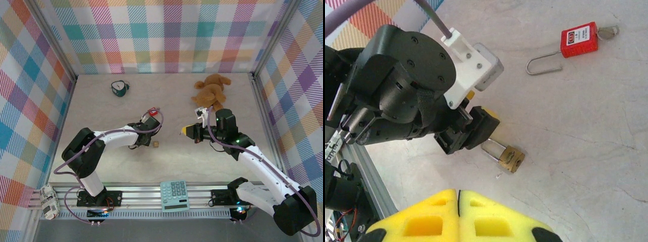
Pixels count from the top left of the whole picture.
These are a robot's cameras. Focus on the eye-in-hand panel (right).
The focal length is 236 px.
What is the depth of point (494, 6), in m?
0.535
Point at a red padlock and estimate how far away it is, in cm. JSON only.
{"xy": [579, 39], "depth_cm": 32.9}
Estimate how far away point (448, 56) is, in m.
0.208
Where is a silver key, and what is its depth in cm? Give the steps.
Position in the image: (608, 31)
Edge pixels: (597, 32), (619, 32)
Size in the image = 619 - 597 = 22 px
Physical size: about 2.8 cm
Distance = focal length * physical size / size in the image = 236 * 2.8 / 22 = 30.0 cm
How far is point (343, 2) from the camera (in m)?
0.625
